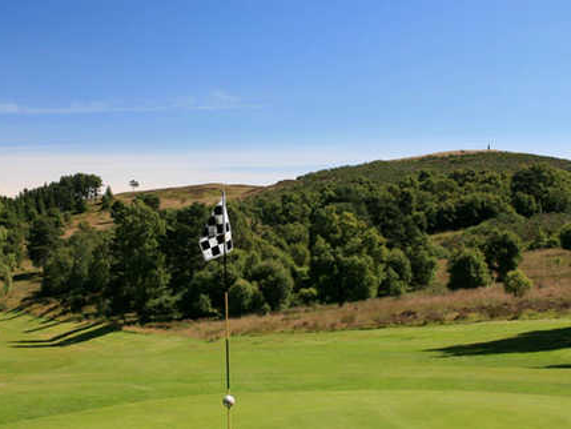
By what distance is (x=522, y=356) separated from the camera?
20883mm

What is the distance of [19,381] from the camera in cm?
1918

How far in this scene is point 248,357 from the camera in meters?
25.1

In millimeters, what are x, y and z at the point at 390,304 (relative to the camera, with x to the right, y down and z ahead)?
(8133, 7052, 41470)

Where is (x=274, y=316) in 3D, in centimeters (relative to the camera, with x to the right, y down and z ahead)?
(-103, 912, 4619)

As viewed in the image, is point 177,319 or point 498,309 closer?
point 498,309

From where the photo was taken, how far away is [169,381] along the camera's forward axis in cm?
1841

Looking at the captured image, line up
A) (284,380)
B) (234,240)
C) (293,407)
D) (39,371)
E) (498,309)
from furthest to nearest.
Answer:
(234,240), (498,309), (39,371), (284,380), (293,407)

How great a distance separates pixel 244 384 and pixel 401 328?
18793mm

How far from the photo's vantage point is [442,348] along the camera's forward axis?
24446 mm

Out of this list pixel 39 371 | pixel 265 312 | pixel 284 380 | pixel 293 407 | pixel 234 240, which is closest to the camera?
pixel 293 407

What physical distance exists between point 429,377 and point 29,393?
1275 cm

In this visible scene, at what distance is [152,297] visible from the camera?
57163 mm

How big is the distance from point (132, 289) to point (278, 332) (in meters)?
25.5

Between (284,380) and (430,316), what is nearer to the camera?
(284,380)

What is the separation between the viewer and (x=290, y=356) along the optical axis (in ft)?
81.8

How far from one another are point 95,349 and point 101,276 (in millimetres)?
33661

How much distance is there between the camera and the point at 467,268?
173ft

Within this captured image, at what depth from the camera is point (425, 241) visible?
7285 cm

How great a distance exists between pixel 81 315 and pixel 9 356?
29093mm

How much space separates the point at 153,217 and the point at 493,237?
39203 millimetres

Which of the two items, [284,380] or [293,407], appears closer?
[293,407]

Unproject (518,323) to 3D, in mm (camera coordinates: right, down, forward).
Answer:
(12807, 6025, 30113)
